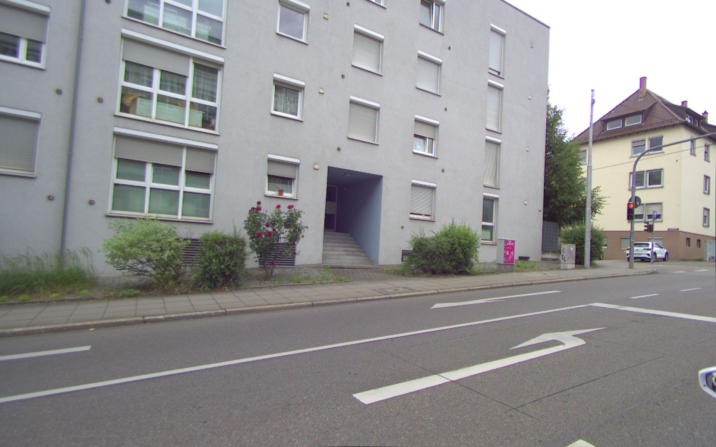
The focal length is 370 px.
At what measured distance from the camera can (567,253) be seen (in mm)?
16750

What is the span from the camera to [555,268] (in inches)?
615

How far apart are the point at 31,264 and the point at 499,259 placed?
47.1 ft

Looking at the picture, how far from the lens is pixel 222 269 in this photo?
371 inches

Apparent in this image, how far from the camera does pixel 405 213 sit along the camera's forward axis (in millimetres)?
15607

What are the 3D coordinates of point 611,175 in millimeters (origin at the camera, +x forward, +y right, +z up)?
(35453, 24212, 4694)

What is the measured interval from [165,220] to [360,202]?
7.87m

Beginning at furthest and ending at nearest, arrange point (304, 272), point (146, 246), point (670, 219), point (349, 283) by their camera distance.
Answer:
point (670, 219) → point (304, 272) → point (349, 283) → point (146, 246)

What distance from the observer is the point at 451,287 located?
1051cm

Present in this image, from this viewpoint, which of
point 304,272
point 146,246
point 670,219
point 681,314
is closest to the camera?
point 681,314

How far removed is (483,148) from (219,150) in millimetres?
12654

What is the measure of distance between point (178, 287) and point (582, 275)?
547 inches

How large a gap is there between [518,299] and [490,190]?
1066cm

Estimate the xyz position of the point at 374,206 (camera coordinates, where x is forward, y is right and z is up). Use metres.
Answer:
(15.21, 0.57, 0.77)

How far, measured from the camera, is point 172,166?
11.4 meters

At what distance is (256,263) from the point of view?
1241 centimetres

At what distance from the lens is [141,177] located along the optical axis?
425 inches

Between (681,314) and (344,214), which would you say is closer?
(681,314)

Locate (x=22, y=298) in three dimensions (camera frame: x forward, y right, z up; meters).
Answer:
(7.46, -6.86, -1.41)

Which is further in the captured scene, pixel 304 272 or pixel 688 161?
pixel 688 161

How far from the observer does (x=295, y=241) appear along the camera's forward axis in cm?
1308

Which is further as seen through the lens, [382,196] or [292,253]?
[382,196]

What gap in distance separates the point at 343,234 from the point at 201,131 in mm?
7309
